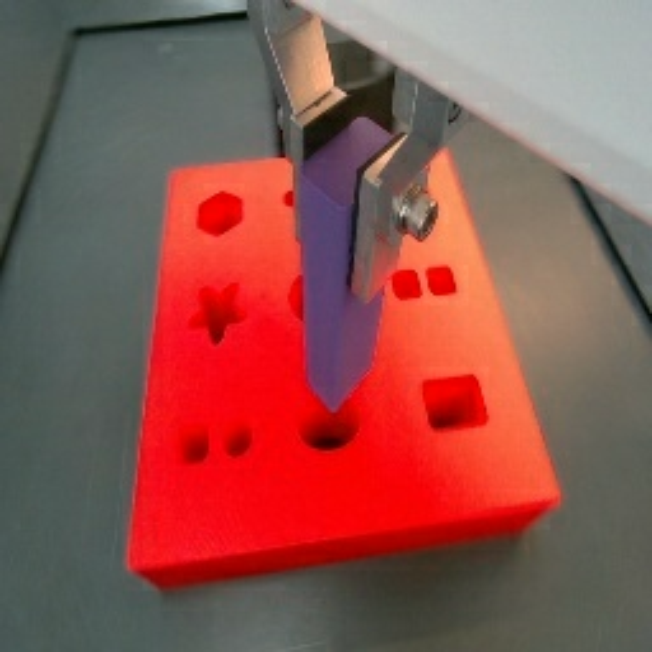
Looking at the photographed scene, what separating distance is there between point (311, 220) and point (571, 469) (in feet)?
0.791

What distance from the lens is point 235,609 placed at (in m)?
0.232

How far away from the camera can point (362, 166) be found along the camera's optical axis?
112 millimetres

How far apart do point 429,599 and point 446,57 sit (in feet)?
0.759

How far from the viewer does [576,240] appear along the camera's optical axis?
354mm

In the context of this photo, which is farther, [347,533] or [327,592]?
[327,592]

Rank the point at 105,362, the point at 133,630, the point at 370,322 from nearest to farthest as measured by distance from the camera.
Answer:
the point at 370,322
the point at 133,630
the point at 105,362

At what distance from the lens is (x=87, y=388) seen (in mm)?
293

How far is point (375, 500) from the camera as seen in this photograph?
0.211 metres

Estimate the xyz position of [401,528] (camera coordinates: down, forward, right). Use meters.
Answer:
(0.078, 0.206, 0.043)

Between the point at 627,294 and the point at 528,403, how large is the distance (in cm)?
17.2

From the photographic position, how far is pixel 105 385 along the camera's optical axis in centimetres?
29.4

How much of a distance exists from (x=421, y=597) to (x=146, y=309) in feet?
0.840

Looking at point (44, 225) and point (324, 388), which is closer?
point (324, 388)

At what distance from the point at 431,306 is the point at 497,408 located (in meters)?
0.063

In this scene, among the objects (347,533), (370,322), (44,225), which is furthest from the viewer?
(44,225)

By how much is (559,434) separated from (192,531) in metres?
0.245

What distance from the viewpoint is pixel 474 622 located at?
0.751 feet

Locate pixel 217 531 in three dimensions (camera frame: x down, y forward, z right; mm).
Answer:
(78, 204, -52)

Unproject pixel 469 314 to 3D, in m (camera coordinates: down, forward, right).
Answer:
(-0.007, 0.261, 0.099)

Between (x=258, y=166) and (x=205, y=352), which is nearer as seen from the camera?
(x=205, y=352)

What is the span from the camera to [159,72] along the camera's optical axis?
0.471 meters

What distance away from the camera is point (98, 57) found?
0.487 metres
